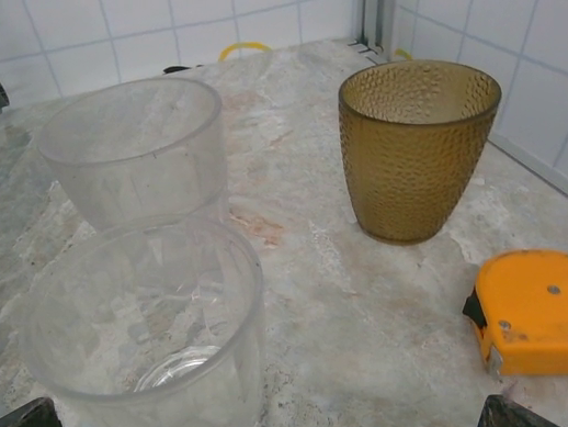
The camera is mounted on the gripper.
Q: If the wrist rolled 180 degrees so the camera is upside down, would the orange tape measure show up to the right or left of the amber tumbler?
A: Left
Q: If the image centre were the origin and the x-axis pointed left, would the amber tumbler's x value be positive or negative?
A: Negative
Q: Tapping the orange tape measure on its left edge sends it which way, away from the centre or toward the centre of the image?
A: Away from the centre
